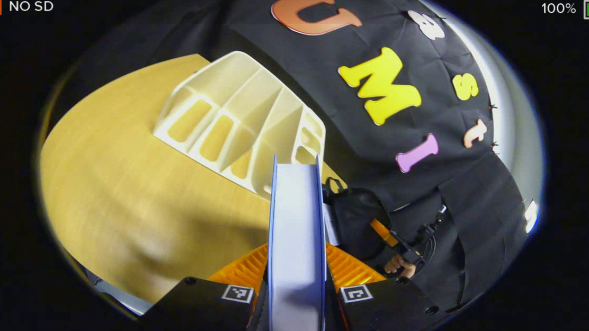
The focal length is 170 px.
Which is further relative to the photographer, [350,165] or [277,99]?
[350,165]

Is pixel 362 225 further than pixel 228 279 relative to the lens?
Yes

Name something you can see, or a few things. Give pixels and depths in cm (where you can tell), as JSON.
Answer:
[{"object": "schoolbag", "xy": [355, 225]}, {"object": "pale bookshelf", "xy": [241, 119], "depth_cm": 45.9}, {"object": "wooden table", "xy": [119, 204]}, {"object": "book", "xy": [296, 246], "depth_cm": 10.2}]

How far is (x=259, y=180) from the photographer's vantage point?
0.393 metres

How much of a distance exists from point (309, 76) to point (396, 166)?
0.703 metres

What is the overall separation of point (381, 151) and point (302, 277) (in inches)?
33.76

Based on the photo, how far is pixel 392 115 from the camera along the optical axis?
674mm

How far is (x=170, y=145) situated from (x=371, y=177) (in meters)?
0.943

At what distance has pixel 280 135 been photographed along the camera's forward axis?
422 mm

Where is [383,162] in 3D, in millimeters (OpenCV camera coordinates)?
(485, -22, 841)

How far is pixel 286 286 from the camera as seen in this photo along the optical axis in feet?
0.269

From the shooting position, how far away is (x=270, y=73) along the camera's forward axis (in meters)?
0.354

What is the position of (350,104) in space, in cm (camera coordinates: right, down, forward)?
(23.7, -30.3, 65.9)

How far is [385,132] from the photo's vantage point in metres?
0.737

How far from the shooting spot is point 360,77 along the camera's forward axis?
568mm

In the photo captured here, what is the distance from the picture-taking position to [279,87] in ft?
1.265

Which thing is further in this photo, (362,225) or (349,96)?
(349,96)

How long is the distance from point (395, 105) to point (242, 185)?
734 mm
